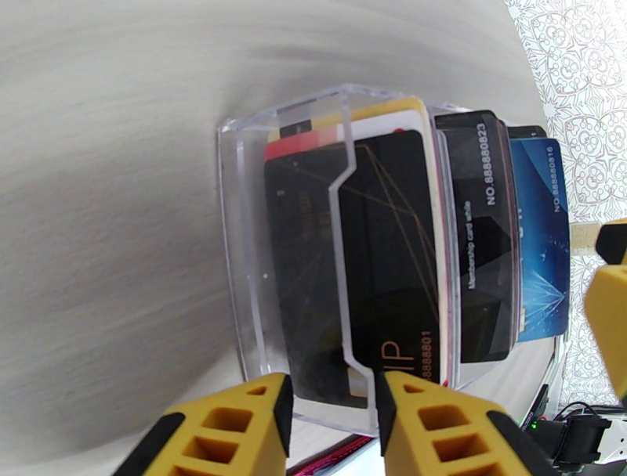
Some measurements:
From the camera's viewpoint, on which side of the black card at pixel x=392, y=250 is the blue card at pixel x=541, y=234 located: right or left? right
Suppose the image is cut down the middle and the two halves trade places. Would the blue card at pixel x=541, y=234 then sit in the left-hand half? yes
